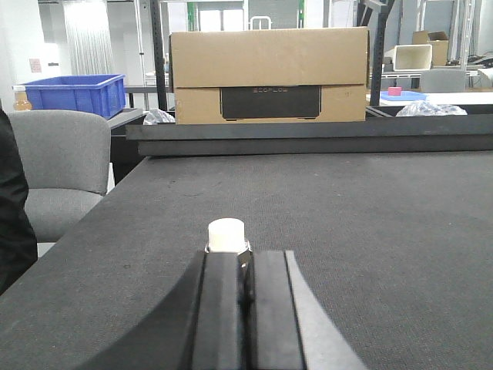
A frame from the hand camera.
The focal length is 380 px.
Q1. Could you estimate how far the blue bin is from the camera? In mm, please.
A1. 1364 mm.

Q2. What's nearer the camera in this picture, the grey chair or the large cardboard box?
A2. The large cardboard box.

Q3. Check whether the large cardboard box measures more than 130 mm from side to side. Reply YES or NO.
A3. YES.

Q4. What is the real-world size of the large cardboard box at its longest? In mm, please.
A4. 446 mm.

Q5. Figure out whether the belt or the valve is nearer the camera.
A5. The valve.

